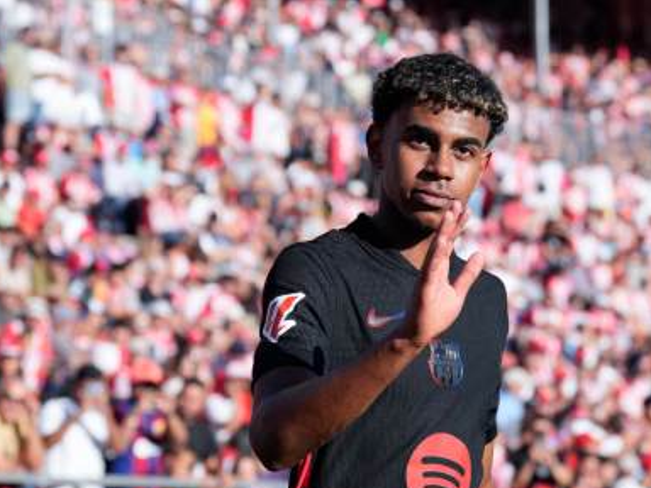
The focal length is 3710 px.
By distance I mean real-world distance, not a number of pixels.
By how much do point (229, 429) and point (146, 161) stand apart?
22.9 ft

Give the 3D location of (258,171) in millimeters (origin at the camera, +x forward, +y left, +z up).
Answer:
(30356, 548, 590)

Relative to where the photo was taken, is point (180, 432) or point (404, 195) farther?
point (180, 432)

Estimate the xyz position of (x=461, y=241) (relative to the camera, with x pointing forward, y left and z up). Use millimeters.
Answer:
(31916, -1175, 22)

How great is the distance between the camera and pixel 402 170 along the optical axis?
6173 mm

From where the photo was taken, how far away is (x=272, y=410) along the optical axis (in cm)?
568

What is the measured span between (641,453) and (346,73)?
1132 cm

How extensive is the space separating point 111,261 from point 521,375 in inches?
133

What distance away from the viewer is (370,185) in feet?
106

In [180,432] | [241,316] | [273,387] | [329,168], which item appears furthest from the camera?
[329,168]

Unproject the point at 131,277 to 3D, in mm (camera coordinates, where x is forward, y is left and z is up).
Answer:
(24759, 1296, -221)

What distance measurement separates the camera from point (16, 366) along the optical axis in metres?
19.6

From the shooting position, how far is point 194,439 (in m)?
20.9

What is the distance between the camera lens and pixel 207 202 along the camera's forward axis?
91.9ft

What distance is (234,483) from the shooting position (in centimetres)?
1991

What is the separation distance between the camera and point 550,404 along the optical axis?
26.6 m

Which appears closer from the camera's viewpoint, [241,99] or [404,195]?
[404,195]

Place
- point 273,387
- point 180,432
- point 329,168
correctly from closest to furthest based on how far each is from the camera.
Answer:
point 273,387, point 180,432, point 329,168

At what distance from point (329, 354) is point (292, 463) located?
11.5 inches

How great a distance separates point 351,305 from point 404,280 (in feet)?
0.44

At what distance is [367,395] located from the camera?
211 inches

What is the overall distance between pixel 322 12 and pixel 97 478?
23.5 meters

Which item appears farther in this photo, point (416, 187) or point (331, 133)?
point (331, 133)
